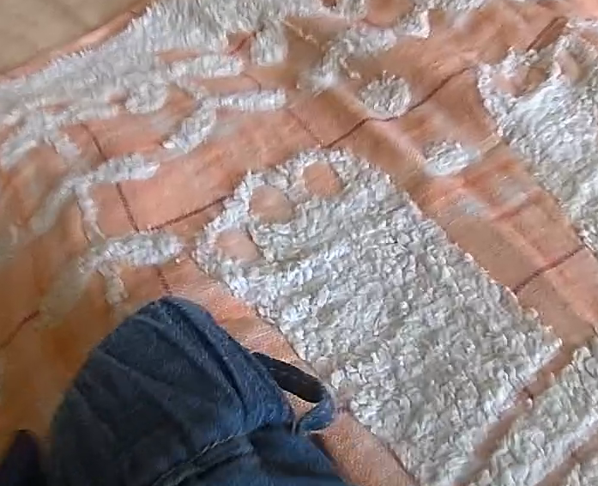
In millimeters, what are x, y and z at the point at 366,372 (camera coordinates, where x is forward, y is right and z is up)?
(138, 19, -34)

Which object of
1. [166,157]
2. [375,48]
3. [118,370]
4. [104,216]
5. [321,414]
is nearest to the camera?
[118,370]

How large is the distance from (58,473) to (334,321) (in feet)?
0.280

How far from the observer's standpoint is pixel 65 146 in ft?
0.613

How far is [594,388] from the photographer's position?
132mm

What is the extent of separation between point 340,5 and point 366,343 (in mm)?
162

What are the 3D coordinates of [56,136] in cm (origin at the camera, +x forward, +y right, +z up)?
(19.2, -9.4, 4.5)

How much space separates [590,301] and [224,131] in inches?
5.55

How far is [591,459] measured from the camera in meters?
0.121

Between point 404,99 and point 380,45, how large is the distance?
1.25 inches

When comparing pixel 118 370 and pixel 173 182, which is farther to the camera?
pixel 173 182

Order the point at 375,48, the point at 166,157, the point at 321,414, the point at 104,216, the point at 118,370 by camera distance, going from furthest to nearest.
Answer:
the point at 375,48 → the point at 166,157 → the point at 104,216 → the point at 321,414 → the point at 118,370

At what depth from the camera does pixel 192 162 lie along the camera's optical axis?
0.600 feet

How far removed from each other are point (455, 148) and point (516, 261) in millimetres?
48

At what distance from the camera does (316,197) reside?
0.571 ft

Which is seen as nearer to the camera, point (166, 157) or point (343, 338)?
point (343, 338)

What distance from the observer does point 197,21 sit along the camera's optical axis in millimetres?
243

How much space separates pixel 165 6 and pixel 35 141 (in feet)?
0.370

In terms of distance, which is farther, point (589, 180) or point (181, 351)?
point (589, 180)

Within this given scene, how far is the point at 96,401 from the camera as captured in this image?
0.087 m

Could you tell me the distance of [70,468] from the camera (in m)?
0.083

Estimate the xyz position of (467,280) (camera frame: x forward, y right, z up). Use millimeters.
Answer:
(154, 51, -10)

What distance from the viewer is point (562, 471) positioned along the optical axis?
12.0cm
